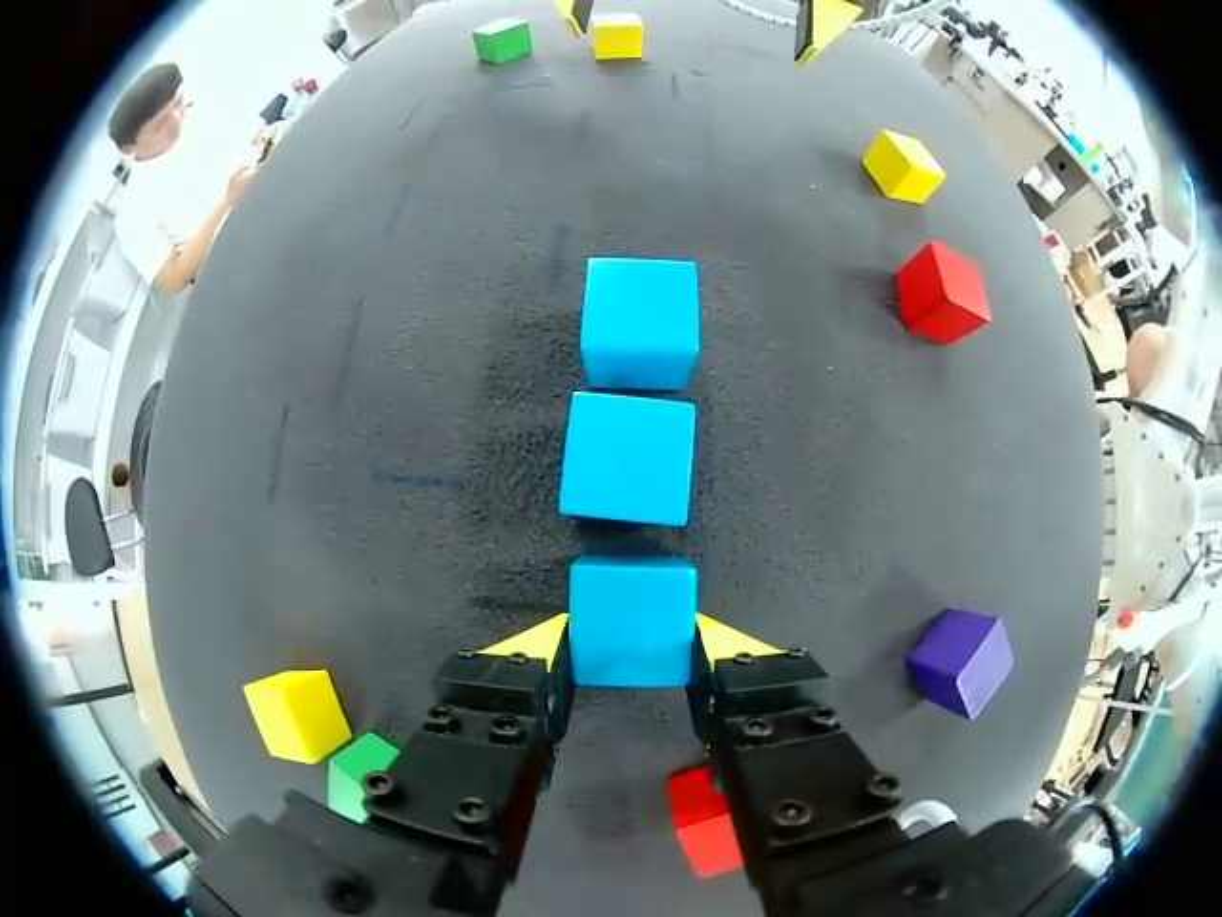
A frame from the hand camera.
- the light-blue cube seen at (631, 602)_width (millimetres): 29
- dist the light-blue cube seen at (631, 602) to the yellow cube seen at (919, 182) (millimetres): 237
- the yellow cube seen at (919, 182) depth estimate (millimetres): 127
